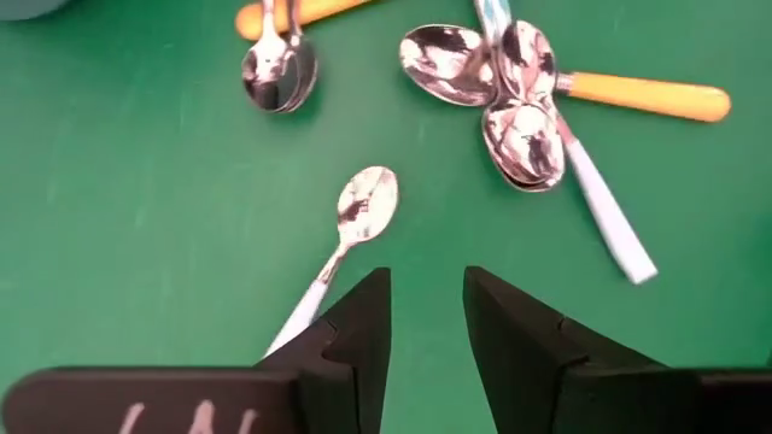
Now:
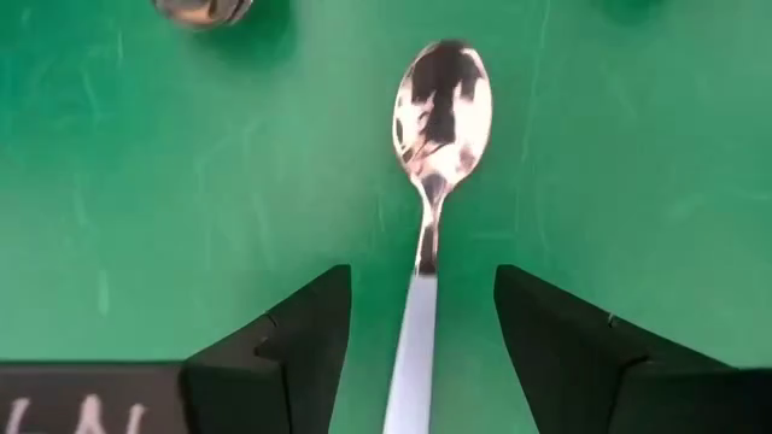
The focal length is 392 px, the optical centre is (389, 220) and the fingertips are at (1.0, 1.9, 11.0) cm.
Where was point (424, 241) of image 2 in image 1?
[331, 264]
